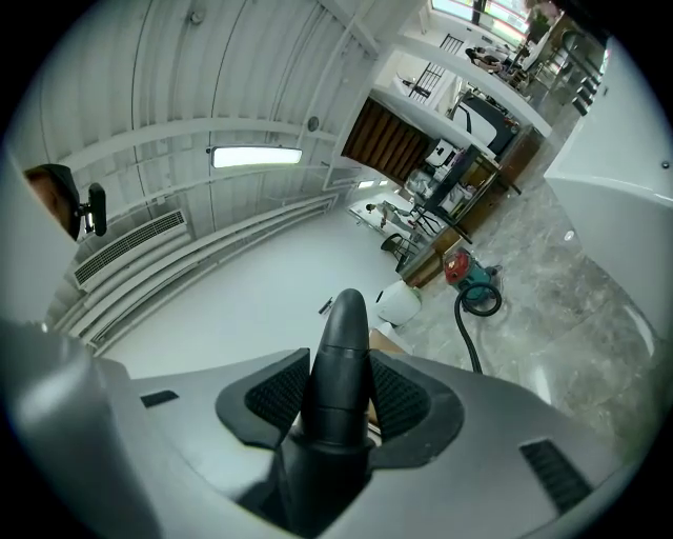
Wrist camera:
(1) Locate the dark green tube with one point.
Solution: I don't see the dark green tube anywhere in the frame.
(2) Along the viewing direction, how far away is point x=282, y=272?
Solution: 2.23 m
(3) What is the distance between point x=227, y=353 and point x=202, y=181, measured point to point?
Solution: 1.81 m
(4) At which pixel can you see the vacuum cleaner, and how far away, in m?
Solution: x=471, y=276, 1.04 m
